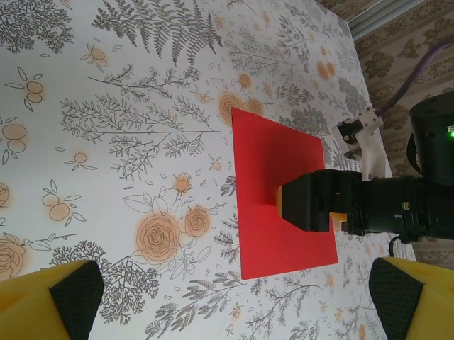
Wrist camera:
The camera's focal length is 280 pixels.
Q1. how far left-right is the red paper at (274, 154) relative to the hand
(in meters) Digits only. Positive means right.
A1. 0.057

Q2. How far is the red paper in front of your fingers, counting only the gripper's forward direction (meters)? Digits only.
A2. 0.270

